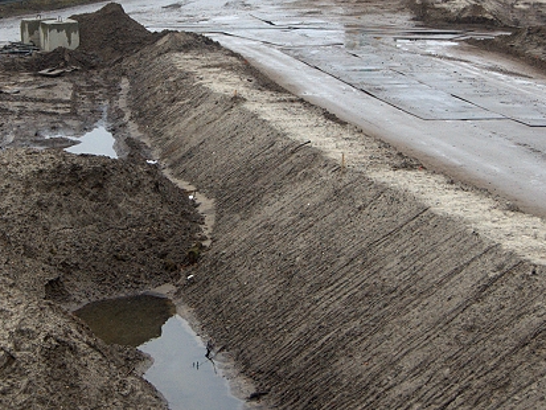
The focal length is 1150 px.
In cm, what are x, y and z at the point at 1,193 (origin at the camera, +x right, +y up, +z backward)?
(-394, 16, -1647)

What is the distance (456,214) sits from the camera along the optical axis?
14.0 m

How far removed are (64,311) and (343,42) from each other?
61.4 feet

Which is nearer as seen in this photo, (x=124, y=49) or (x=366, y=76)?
(x=366, y=76)

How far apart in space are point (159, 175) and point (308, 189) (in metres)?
3.03

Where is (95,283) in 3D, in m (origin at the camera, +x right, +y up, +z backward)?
(-2.42, -1.07, -15.67)

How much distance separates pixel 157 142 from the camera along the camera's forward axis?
72.9 feet

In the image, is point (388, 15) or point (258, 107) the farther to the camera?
point (388, 15)

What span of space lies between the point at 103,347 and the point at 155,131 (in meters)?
10.6

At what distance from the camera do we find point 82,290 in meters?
15.5

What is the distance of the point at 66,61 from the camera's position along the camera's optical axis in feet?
94.4

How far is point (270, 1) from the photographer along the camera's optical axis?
134 ft

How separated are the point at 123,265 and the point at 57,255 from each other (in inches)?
37.1

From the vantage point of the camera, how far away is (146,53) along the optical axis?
1132 inches

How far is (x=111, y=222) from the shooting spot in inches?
664

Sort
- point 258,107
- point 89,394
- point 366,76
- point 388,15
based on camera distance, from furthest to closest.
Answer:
point 388,15 → point 366,76 → point 258,107 → point 89,394

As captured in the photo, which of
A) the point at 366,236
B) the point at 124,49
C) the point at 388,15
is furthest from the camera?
the point at 388,15

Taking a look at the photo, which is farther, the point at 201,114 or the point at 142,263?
the point at 201,114

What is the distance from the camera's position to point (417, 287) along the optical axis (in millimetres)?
12962

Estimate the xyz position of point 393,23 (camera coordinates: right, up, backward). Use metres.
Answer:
(3.56, 5.39, -34.07)

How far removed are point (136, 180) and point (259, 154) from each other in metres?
2.21

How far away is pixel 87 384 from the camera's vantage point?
1159 centimetres

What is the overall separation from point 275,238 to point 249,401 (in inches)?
134
